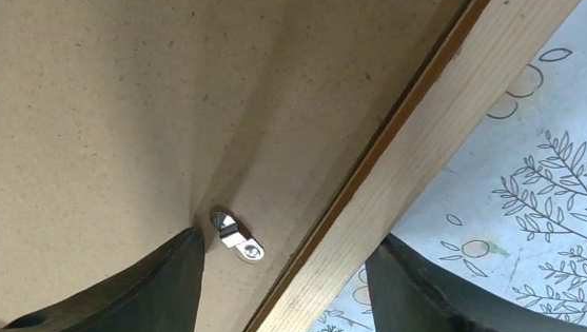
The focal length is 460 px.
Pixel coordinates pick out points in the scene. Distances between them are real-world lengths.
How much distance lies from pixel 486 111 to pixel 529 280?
7.7 cm

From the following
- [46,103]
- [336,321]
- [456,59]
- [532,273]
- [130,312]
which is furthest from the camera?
[336,321]

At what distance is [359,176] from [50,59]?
3.49 inches

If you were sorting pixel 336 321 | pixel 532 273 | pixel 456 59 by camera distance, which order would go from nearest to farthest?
pixel 456 59, pixel 532 273, pixel 336 321

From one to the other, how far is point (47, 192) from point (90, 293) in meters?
0.071

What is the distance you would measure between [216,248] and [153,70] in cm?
6.2

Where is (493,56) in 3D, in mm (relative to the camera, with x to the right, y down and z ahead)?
(44, -24, 101)

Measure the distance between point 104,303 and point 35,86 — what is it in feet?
0.243

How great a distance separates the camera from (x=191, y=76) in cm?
11.8

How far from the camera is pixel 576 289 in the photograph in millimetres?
153

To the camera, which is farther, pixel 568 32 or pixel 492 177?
pixel 492 177

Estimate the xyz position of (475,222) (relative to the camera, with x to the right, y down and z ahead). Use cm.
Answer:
(5.7, 1.8, 14.3)

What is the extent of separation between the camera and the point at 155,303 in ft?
0.306

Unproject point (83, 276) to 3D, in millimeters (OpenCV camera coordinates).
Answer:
(-78, 41, 166)

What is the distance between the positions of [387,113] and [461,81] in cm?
2.0

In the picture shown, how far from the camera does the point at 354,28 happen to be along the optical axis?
0.107 metres

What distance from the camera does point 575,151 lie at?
12.6cm

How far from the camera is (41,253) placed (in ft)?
0.534

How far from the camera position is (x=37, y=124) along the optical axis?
0.133 metres

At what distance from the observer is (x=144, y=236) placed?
5.97 inches

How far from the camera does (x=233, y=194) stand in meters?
0.137

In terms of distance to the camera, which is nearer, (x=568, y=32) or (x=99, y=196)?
(x=568, y=32)

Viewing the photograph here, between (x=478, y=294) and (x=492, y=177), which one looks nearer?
(x=478, y=294)
